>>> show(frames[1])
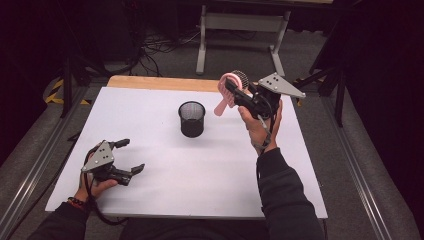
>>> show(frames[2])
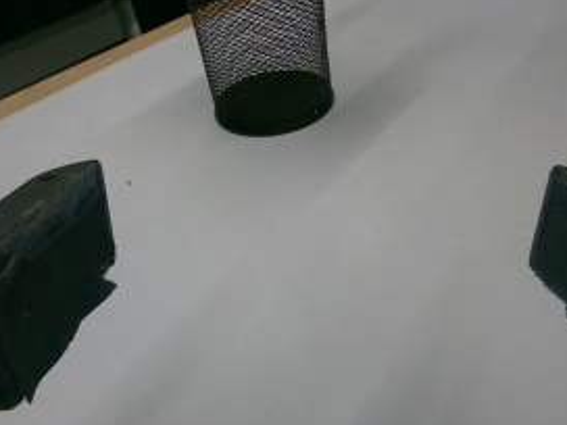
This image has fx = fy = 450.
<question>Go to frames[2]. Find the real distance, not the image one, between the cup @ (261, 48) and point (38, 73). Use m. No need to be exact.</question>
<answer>1.65</answer>
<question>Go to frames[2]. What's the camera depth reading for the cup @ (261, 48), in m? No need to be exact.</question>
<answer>0.26</answer>
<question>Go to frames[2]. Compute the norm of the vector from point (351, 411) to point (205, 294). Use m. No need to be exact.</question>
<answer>0.08</answer>
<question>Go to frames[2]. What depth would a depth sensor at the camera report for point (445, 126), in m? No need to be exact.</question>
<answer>0.27</answer>
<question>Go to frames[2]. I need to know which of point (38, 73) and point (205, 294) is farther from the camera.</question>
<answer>point (38, 73)</answer>
